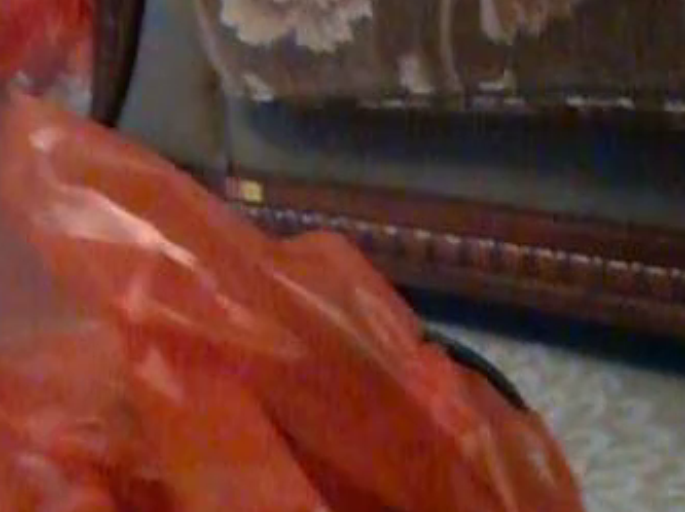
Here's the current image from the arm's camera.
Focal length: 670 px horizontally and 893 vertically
Is the spot at pixel (235, 130) nearer than 50 cm to the camera or not? No
Q: distance between the spot at pixel (626, 107) and the spot at pixel (420, 72)? Approx. 19.5 cm
Camera-to-spot at pixel (630, 338) range? Approx. 83.1 cm
So how far away from us is the spot at pixel (535, 81) in this picture? Approx. 61.0 cm
